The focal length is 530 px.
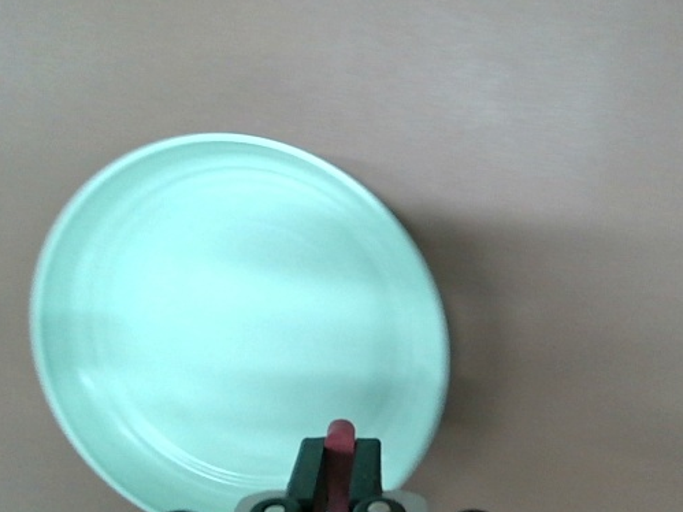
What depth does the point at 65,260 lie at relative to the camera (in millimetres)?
258

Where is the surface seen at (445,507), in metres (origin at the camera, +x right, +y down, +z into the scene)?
(0.054, 0.130, 0.268)

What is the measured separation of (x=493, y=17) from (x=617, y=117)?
6.9 centimetres

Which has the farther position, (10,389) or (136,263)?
(10,389)

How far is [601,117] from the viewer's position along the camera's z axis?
0.732 ft

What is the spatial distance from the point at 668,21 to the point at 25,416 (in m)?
0.377

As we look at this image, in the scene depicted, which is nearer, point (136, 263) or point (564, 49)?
point (564, 49)

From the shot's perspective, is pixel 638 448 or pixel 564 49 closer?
pixel 564 49

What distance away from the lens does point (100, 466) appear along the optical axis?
0.269 meters

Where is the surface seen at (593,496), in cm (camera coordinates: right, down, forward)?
(12.5, 12.0, 25.2)

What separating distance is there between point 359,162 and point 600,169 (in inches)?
4.22

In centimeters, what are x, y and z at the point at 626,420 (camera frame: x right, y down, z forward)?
(13.6, 7.9, 24.3)

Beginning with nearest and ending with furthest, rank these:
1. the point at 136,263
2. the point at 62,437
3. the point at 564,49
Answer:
the point at 564,49 < the point at 136,263 < the point at 62,437

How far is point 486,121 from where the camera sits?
0.763 feet

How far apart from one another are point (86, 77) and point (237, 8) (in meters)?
0.082

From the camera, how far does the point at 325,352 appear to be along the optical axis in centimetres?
26.0

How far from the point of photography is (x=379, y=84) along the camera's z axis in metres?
0.238

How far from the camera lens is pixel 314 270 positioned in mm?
254

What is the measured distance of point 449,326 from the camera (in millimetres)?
251

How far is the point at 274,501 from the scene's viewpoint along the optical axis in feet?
0.392

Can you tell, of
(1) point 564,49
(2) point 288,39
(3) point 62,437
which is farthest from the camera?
(3) point 62,437

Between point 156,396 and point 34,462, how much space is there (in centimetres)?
9.7

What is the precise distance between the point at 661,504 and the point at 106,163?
321 mm
